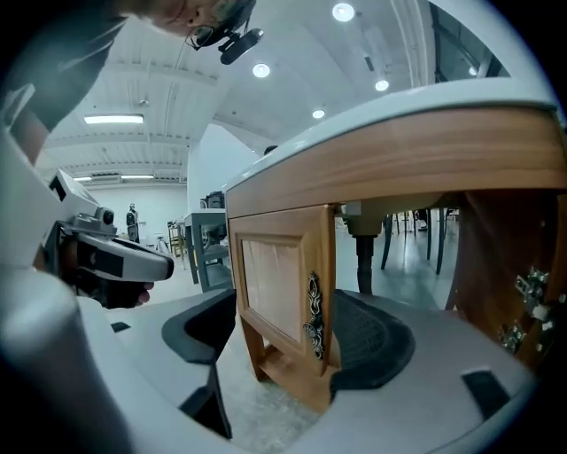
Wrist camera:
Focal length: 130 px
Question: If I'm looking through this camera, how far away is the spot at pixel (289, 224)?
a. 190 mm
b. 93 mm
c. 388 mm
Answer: a

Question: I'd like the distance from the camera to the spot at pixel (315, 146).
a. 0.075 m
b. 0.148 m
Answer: b

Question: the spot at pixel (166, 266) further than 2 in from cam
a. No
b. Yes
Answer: b

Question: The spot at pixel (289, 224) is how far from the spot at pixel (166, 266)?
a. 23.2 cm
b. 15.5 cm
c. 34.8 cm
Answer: b

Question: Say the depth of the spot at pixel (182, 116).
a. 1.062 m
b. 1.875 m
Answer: b

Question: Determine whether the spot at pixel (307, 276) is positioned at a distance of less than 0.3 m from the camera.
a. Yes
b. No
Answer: a

